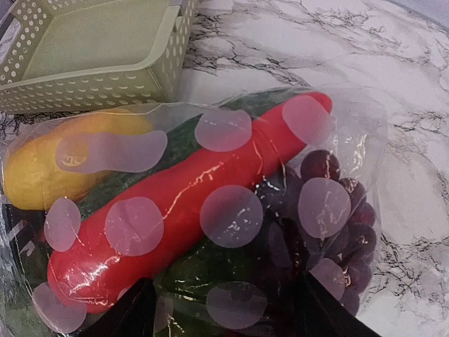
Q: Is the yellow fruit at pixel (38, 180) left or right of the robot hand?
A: left
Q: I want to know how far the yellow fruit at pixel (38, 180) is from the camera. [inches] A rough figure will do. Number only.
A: 4
